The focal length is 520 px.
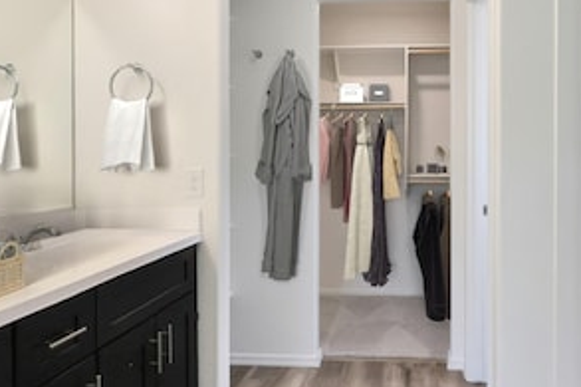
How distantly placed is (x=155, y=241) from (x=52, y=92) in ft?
2.62

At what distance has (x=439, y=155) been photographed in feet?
14.2

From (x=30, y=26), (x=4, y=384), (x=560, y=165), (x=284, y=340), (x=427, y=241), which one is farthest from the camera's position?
(x=427, y=241)

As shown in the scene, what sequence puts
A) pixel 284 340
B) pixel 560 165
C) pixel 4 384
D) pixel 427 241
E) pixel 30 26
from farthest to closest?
pixel 427 241 > pixel 284 340 > pixel 30 26 > pixel 560 165 > pixel 4 384

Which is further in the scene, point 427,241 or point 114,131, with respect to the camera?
point 427,241

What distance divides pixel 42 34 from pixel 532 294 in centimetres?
222

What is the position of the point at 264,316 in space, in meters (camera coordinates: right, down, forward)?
(-0.11, 0.72, 3.30)

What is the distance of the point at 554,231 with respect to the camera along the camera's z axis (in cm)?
179

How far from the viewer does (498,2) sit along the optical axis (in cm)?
181

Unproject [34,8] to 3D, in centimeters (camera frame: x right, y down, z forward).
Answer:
(-101, -76, 231)

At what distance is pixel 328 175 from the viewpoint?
13.8 feet

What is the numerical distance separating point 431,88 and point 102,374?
11.2ft

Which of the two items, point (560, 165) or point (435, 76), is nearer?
point (560, 165)

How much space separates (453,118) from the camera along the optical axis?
9.48 feet

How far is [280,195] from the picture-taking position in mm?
3173

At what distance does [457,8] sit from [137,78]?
1778mm

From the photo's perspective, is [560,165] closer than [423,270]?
Yes

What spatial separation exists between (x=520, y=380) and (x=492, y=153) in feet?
2.80

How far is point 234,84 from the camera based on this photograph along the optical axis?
325 centimetres

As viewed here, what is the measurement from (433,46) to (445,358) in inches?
93.0

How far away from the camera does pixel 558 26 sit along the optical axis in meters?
1.70

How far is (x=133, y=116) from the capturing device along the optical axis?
93.1 inches

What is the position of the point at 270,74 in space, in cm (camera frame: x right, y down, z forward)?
(-9, -73, 319)
